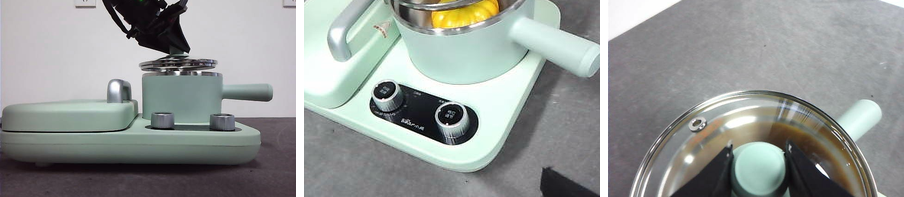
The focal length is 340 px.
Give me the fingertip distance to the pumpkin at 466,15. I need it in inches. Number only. 10.1
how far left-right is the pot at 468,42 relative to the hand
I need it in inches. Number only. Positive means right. +2.1
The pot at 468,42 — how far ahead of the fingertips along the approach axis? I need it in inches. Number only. 9.0
